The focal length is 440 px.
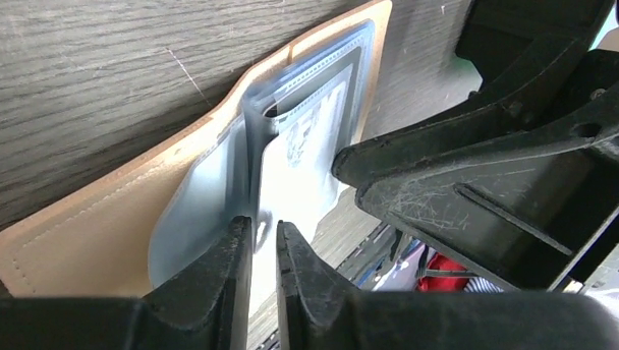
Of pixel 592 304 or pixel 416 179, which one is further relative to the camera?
pixel 416 179

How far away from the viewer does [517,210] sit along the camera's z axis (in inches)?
6.81

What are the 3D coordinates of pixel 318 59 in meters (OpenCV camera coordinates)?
(0.003, -0.038, 0.147)

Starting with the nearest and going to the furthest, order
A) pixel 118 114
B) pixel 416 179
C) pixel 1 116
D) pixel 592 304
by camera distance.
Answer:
1. pixel 592 304
2. pixel 1 116
3. pixel 118 114
4. pixel 416 179

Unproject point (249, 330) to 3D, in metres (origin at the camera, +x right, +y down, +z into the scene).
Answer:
(-0.032, 0.081, 0.228)

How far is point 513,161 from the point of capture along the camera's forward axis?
164mm

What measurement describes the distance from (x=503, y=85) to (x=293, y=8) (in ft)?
0.370

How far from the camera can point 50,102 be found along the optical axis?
8.1cm

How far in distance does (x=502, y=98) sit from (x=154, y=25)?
154mm

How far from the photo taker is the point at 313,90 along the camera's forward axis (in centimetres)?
15.0

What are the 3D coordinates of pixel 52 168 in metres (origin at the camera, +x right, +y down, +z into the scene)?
(-0.054, -0.001, 0.087)

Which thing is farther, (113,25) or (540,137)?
(540,137)

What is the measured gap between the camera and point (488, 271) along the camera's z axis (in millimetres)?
174

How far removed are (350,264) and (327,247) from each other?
0.252 ft

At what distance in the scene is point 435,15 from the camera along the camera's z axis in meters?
0.260

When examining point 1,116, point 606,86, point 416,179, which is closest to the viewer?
point 1,116

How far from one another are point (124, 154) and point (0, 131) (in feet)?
0.100

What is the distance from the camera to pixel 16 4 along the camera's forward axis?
0.224 feet

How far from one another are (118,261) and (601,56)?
204 mm

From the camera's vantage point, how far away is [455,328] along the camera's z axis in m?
0.034

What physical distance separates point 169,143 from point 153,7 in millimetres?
33

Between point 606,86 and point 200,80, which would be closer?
point 200,80

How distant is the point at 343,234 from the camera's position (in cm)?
29.8
